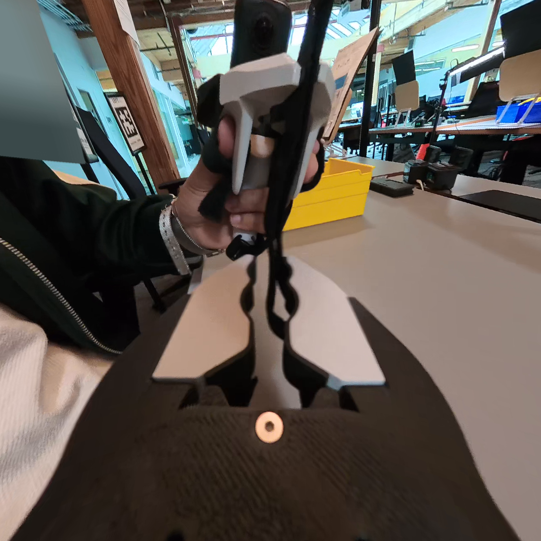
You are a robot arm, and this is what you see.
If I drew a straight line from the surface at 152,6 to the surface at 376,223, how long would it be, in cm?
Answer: About 639.7 cm.
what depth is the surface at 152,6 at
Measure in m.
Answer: The surface at 152,6 sits about 4.128 m away.
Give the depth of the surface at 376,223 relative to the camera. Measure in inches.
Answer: It's roughly 18.9 in from the lens.
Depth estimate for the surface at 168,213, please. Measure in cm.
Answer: About 25.0 cm from the camera.
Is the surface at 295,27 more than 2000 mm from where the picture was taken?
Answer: Yes
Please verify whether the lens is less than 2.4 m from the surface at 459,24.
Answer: No
